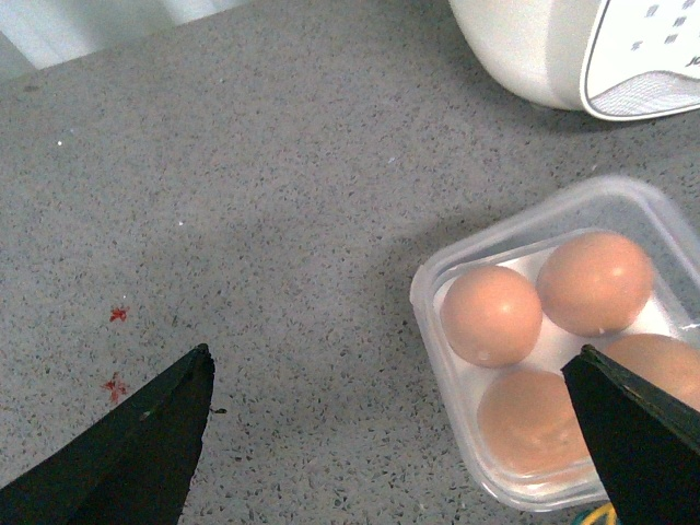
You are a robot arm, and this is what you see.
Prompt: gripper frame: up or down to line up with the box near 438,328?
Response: In gripper coordinates, pointing straight at the box near 438,328 requires the gripper to move down.

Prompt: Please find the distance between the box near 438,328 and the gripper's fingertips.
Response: Right now, the box near 438,328 is 9.6 centimetres from the gripper tips.

